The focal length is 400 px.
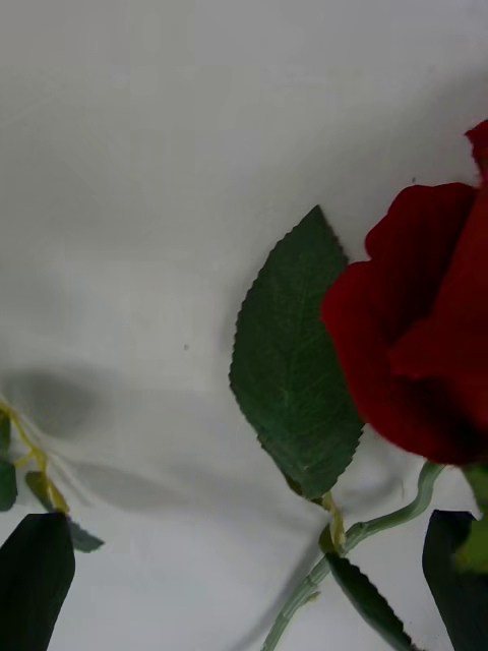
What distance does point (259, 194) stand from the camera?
0.103 m

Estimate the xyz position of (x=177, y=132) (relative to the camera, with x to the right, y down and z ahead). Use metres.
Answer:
(-0.015, -0.049, 0.100)

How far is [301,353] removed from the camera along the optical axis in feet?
0.330

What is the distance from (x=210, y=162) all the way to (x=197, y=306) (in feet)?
0.134

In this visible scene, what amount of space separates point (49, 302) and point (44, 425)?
0.055 m

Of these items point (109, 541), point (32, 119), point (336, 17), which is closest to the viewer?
point (336, 17)

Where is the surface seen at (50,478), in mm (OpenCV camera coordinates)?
(-79, 64, 167)

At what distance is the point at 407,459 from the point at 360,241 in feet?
0.253

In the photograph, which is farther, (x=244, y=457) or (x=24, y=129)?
(x=244, y=457)

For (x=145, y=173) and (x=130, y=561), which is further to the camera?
(x=130, y=561)

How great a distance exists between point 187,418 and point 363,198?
91 mm

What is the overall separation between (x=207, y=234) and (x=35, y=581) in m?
0.091

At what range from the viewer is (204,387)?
134 millimetres

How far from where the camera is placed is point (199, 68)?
0.303 ft

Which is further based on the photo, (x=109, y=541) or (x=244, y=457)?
(x=109, y=541)

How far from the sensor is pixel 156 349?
0.131 metres

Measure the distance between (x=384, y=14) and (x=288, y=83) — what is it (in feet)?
0.075

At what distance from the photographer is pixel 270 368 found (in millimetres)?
104

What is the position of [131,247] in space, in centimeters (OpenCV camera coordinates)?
(-3.1, -2.3, 11.6)

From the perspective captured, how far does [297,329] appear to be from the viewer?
0.101 metres

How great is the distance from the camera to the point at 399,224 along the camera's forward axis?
0.093m

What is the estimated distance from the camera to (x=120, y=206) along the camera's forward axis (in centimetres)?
11.1

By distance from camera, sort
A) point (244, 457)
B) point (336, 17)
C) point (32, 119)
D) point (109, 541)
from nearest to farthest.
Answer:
1. point (336, 17)
2. point (32, 119)
3. point (244, 457)
4. point (109, 541)
